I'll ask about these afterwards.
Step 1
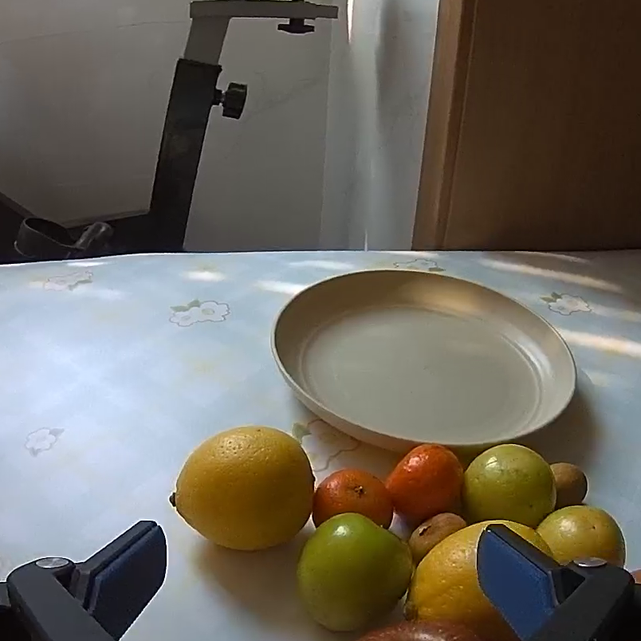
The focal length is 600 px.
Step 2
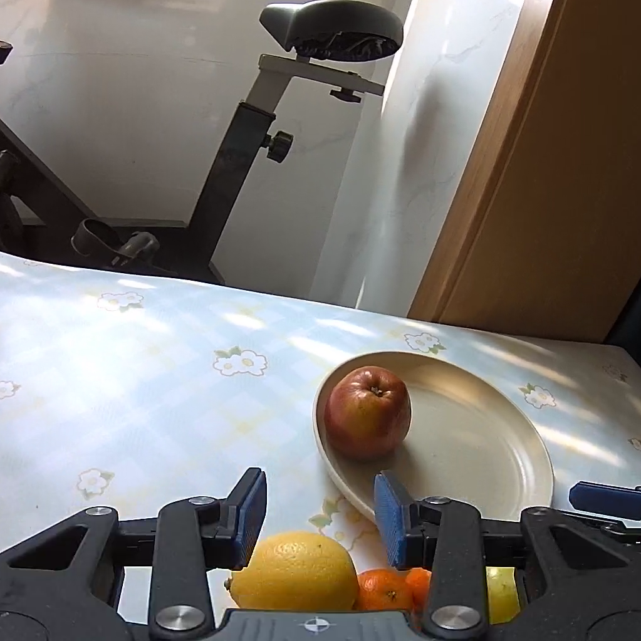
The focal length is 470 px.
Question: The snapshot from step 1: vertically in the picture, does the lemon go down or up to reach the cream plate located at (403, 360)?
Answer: up

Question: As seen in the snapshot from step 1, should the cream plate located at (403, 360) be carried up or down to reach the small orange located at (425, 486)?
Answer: down

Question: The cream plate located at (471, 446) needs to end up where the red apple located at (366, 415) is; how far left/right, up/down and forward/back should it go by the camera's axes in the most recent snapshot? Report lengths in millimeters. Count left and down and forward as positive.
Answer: +94, -34, -67

